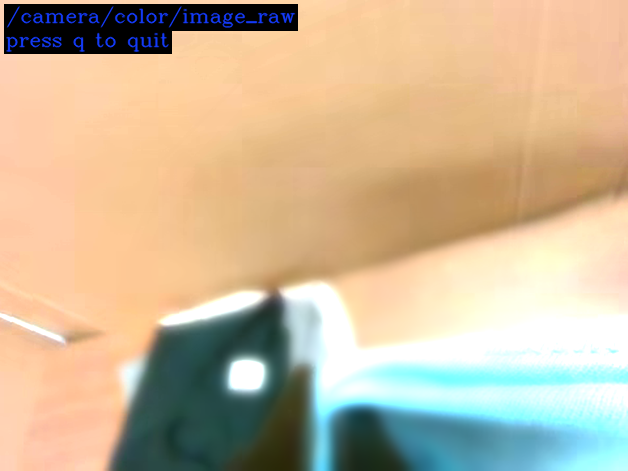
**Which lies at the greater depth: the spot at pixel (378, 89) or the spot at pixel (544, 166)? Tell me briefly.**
It would be the spot at pixel (544, 166).

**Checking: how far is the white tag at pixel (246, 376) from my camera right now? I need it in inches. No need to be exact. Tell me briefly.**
Roughly 17 inches from the viewpoint.

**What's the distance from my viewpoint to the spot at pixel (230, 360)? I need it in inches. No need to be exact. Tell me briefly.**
I'd estimate 18 inches.

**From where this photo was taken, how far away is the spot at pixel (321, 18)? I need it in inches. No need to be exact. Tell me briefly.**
13 inches.

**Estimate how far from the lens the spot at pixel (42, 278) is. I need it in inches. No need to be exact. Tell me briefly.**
It's 22 inches away.

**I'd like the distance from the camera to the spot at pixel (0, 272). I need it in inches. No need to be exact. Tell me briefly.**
The camera is 21 inches from the spot at pixel (0, 272).

